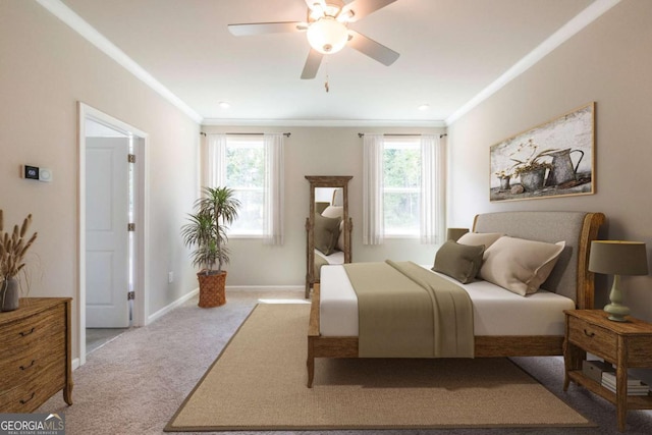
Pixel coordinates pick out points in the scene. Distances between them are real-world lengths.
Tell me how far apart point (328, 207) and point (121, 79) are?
10.0 ft

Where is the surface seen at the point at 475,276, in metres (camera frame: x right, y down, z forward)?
(1.33, 0.53, 2.69)

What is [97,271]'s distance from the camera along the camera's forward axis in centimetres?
335

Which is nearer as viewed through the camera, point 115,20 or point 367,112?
point 115,20

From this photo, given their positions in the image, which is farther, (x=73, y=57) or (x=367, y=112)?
(x=367, y=112)

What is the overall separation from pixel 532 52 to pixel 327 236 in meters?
3.36

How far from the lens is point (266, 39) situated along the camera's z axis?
268 centimetres

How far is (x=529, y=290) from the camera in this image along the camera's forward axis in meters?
2.31

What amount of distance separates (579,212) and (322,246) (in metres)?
3.26

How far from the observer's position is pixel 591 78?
2305 millimetres

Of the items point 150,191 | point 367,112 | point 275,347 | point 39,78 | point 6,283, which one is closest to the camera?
point 6,283

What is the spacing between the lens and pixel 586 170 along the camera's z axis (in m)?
2.37

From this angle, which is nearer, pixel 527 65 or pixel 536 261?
pixel 536 261

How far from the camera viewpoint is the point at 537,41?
2.68 meters

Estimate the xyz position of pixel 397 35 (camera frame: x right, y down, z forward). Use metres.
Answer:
(0.62, -1.58, 2.61)

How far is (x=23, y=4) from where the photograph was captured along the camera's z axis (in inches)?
79.8

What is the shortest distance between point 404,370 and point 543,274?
1.31 m

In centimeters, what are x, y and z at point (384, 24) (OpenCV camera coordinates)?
(48, -158, 247)

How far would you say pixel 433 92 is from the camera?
12.5 feet

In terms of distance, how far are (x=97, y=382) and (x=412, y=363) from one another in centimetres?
245

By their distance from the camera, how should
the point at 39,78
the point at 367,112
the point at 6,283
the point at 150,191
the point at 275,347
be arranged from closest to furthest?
the point at 6,283
the point at 39,78
the point at 275,347
the point at 150,191
the point at 367,112

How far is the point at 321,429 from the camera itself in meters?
1.75

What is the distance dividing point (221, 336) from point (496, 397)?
97.5 inches
